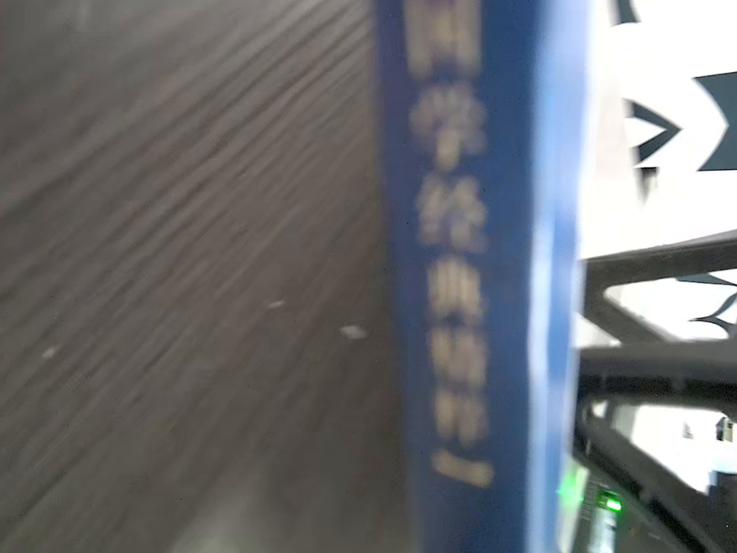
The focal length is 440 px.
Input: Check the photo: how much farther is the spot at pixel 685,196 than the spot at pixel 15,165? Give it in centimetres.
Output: ~32.2 centimetres
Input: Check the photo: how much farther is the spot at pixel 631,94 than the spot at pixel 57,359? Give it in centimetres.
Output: ~28.3 centimetres
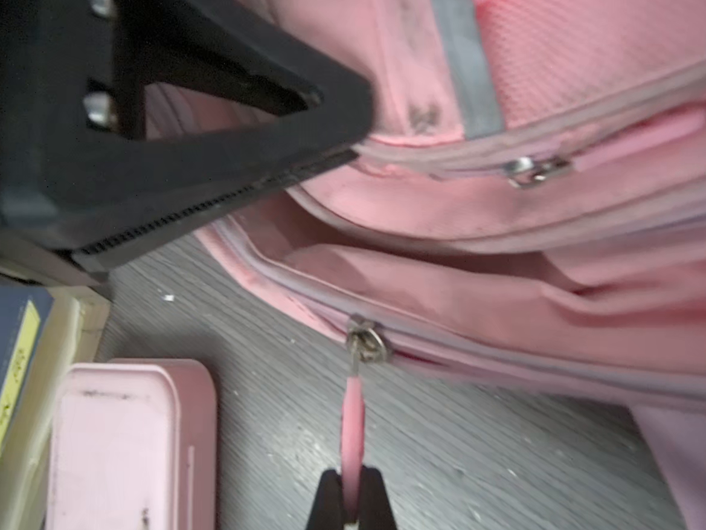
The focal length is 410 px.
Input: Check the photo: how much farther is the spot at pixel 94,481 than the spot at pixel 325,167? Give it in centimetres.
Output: ~8.3 centimetres
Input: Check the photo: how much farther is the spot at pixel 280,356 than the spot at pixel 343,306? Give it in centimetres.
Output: ~7.2 centimetres
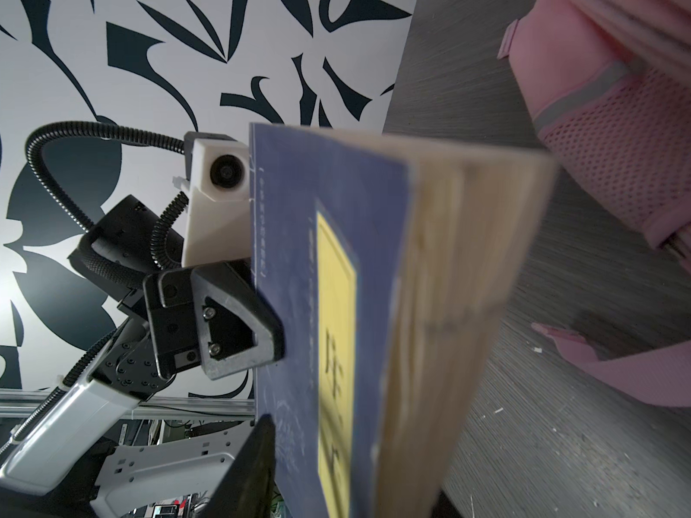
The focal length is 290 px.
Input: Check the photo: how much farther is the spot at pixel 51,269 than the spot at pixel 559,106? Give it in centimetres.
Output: ~33.5 centimetres
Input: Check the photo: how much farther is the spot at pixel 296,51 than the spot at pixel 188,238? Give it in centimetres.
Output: ~33.1 centimetres
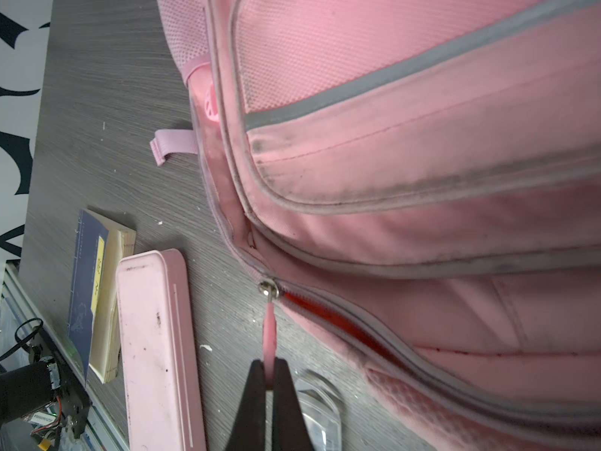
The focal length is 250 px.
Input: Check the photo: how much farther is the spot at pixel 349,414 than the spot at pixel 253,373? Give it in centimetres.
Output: ~9.8 centimetres
